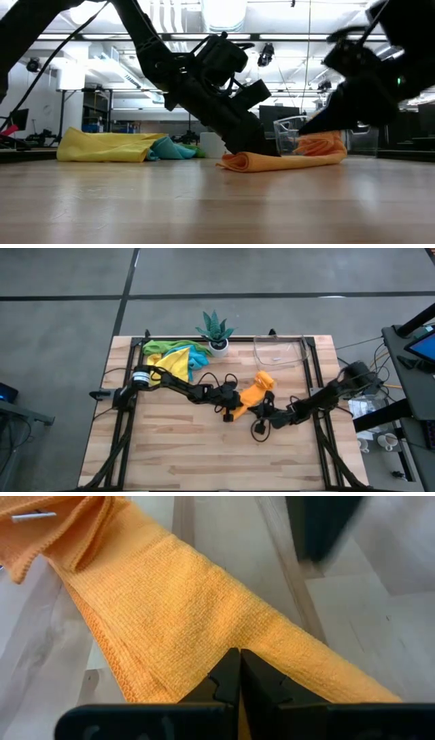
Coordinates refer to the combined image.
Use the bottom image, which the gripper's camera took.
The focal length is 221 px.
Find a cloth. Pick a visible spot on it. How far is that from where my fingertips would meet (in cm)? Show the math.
Where the fingertips would meet: pixel (239, 658), depth ~ 11.0 cm
Cloth: pixel (191, 624), depth ~ 11.9 cm
Ahead = object depth - fingertip depth = 11.9 - 11.0 = 0.9 cm
Right of the fingertips ~ -2.5 cm
Down from the fingertips ~ -1.6 cm
Straight-line distance = sqrt(ahead**2 + right**2 + down**2) = sqrt(0.9**2 + (-2.5)**2 + (-1.6)**2) = 3.1 cm
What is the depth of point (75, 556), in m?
0.148
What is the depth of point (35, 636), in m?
0.137
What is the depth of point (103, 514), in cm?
15.3
